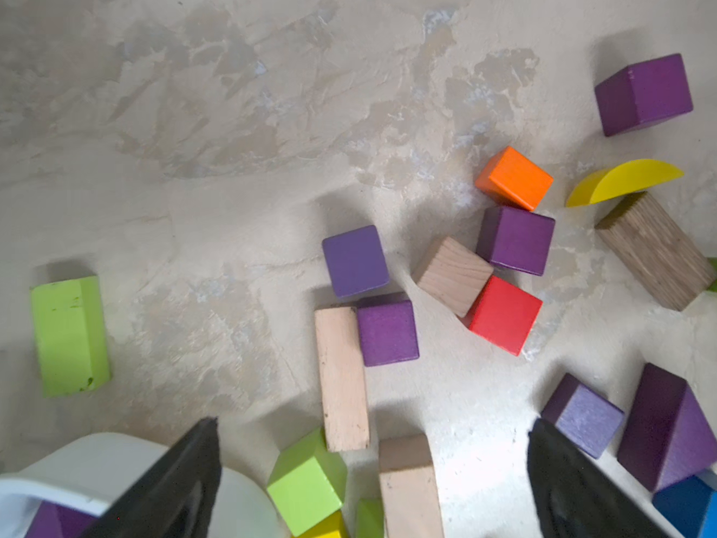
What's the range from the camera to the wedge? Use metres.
about 0.187 m

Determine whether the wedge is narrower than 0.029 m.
nope

